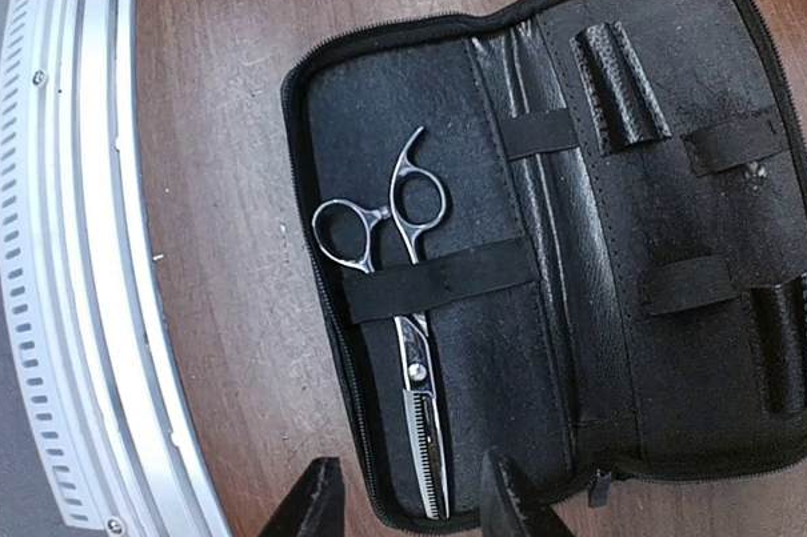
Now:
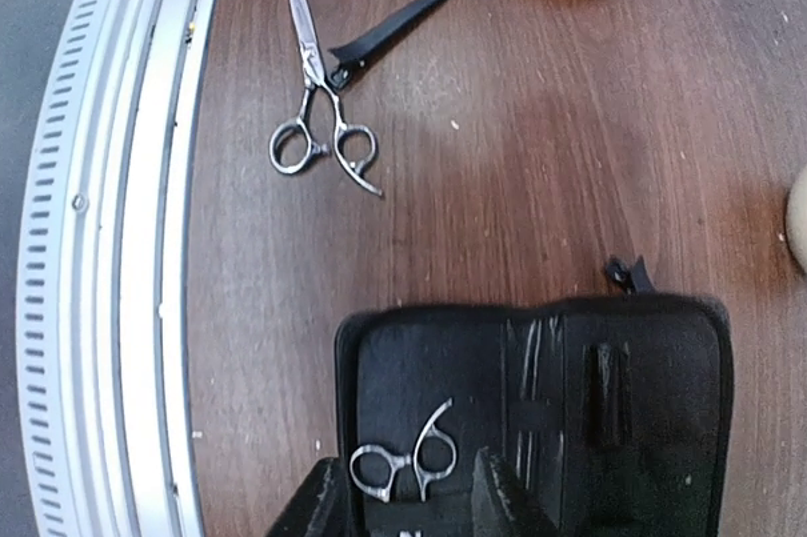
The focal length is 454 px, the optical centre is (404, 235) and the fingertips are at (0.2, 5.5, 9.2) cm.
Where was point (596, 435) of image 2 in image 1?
[619, 134]
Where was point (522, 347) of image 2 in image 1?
[497, 61]
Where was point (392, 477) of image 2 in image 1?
[370, 238]
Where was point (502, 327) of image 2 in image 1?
[466, 42]
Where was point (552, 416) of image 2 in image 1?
[559, 131]
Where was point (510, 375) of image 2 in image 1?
[491, 91]
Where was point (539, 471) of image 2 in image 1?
[564, 207]
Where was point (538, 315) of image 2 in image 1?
[505, 22]
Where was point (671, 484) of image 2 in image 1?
[742, 187]
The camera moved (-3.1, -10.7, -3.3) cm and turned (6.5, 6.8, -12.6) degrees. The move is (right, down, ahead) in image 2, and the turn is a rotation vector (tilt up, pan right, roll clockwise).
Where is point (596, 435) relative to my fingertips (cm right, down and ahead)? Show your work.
In image 1: (619, 134)
Lens distortion: too large to triangulate
Depth ≈ 20.8 cm
Right of the camera ≈ 10.2 cm
Down from the camera ≈ 10.5 cm
From the fingertips = (right, down, depth) - fingertips = (10.2, 10.5, 20.8) - (0.2, 5.5, 9.2) = (10.0, 5.0, 11.6) cm
Between the fingers? no
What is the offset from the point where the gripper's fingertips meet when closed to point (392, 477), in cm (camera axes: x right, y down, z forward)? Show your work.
In image 1: (370, 238)
Lens distortion: too large to triangulate
Depth ≈ 20.8 cm
Right of the camera ≈ -0.6 cm
Down from the camera ≈ 12.3 cm
From the fingertips = (right, down, depth) - fingertips = (-0.6, 12.3, 20.8) - (0.2, 5.5, 9.2) = (-0.8, 6.8, 11.6) cm
Between the fingers? no
